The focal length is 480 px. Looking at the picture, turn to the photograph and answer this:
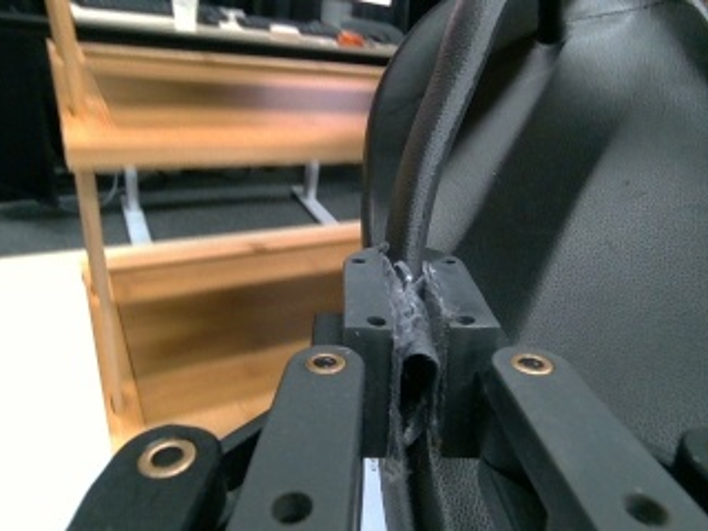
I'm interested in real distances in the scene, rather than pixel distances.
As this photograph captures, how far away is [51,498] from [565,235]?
0.285 m

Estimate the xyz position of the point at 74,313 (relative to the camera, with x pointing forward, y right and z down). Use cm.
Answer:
(38.2, -22.2, 3.8)

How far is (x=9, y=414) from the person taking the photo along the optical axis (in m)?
0.293

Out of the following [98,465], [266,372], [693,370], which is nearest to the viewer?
[693,370]

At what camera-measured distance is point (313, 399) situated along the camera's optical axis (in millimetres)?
66

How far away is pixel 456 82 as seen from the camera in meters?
0.106

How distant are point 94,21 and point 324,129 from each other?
1.163 meters

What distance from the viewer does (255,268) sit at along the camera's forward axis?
46.9cm

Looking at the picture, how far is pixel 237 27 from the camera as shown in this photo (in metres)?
1.454

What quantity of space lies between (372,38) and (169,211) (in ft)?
3.357

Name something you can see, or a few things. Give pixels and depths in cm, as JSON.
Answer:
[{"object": "strap", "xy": [419, 222], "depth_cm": 11.4}, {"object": "sole", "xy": [653, 255], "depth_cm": 18.3}]

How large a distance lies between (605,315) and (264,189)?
2.195m

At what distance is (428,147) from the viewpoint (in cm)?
11.0

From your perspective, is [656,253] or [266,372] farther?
[266,372]

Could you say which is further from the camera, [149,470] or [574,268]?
[574,268]

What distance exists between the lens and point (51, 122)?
183.5cm

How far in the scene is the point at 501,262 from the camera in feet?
0.577

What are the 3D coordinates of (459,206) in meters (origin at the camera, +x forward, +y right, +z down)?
(0.179, 0.039, -0.022)
